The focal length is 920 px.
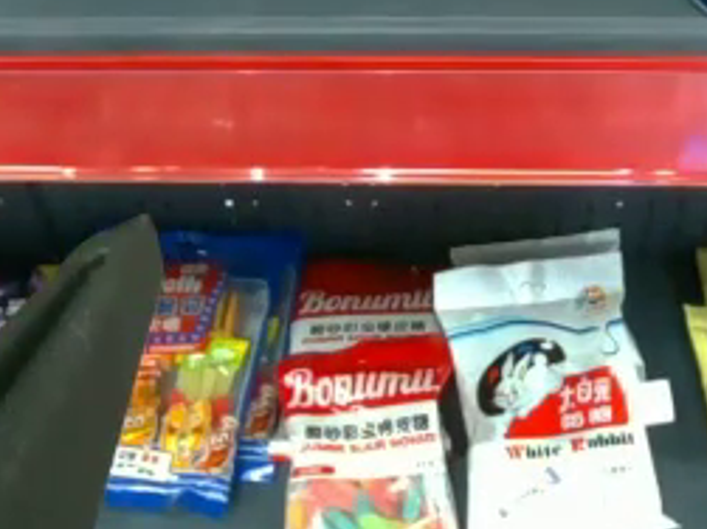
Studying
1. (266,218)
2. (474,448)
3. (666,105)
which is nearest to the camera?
(666,105)

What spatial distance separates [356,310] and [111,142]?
43.5cm

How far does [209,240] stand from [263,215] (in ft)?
0.155

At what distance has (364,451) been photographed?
623 millimetres

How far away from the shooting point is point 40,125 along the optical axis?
297 millimetres

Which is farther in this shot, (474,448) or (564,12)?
(474,448)

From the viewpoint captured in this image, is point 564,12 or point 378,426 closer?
point 564,12

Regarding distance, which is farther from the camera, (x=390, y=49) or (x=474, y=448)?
(x=474, y=448)

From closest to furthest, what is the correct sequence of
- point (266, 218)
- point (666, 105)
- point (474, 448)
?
point (666, 105), point (474, 448), point (266, 218)

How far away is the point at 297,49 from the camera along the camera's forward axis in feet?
0.936

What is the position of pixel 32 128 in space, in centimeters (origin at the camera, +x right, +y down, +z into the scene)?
(-9.8, -4.2, 29.8)

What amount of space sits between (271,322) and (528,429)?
21.7cm

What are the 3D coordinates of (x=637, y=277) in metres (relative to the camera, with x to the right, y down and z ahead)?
(0.229, 0.011, 0.731)

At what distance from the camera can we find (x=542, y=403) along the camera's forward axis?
62.5 cm

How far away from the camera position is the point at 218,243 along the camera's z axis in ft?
2.499

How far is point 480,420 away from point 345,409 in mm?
93

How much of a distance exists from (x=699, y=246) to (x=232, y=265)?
37.9 cm

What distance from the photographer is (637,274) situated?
0.733 m

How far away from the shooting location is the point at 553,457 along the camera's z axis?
1.996 feet

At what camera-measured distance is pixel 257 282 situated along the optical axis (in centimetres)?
73.4

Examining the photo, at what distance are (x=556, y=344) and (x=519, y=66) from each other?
15.85 inches

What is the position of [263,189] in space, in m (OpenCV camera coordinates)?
(-0.070, -0.058, 0.751)

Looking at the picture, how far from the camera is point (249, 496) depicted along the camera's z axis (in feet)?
2.105
